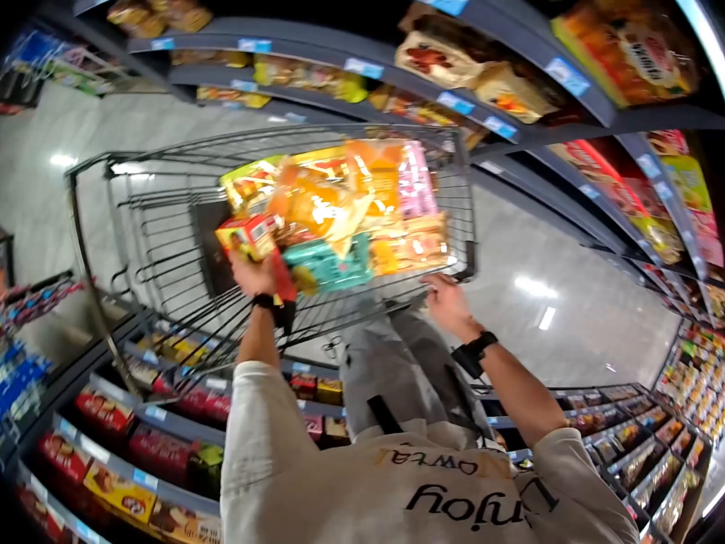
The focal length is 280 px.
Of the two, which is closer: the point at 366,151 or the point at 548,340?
the point at 366,151

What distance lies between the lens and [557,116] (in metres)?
0.452

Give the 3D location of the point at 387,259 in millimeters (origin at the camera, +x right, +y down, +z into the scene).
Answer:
(62, -32, 694)

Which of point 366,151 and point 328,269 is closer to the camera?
point 366,151

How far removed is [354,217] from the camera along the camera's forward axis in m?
0.569

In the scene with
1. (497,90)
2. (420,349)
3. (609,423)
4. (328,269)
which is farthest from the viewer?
(609,423)

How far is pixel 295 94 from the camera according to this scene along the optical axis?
751 mm

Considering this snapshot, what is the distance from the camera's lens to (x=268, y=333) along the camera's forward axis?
0.454 metres

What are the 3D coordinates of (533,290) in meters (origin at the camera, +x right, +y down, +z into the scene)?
(1.125, 0.125, 1.585)

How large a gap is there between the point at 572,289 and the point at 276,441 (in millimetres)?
2198

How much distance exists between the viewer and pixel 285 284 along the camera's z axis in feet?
2.206

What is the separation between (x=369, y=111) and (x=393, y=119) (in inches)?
3.27

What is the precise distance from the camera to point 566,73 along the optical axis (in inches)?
10.06

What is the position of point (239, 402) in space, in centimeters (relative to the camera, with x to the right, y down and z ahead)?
(-15.9, 16.6, 30.2)

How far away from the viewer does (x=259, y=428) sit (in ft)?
0.891

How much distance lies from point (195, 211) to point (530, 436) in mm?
765

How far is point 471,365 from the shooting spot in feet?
1.456

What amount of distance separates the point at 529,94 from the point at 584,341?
2.467 meters

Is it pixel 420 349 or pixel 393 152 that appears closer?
pixel 393 152

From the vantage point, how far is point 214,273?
0.594 meters

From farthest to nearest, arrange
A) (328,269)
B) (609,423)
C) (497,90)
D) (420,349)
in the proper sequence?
(609,423), (420,349), (328,269), (497,90)

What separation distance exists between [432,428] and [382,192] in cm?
48.9

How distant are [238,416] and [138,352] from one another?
3.353 ft
